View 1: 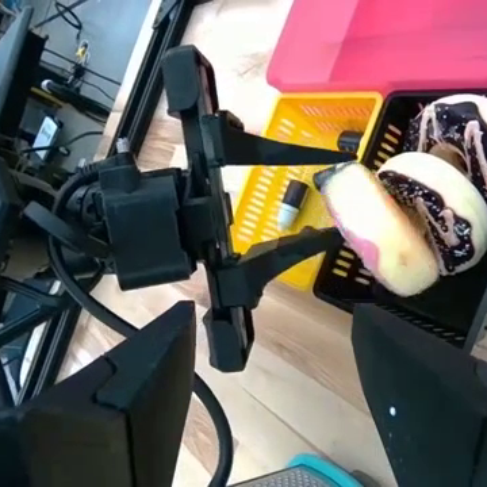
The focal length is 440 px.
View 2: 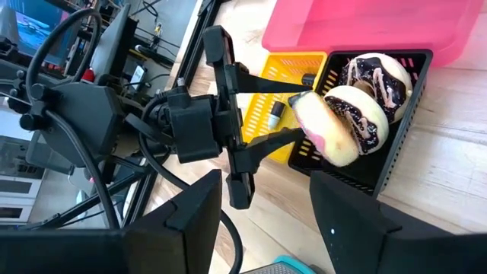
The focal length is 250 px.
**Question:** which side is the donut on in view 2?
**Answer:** right

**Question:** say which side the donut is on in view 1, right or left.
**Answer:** right

